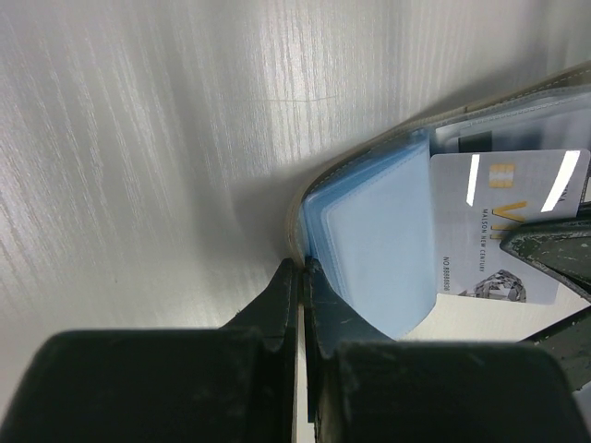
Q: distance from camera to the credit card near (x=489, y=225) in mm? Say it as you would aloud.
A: One hundred fifty-eight millimetres.
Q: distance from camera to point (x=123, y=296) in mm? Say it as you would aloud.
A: One hundred twenty-nine millimetres.
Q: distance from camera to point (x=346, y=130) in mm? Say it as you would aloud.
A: One hundred thirty-eight millimetres.
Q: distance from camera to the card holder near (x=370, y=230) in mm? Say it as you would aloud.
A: One hundred forty-six millimetres.
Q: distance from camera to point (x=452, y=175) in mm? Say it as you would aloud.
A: One hundred forty-nine millimetres.
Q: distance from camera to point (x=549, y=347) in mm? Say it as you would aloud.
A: Three hundred thirteen millimetres.
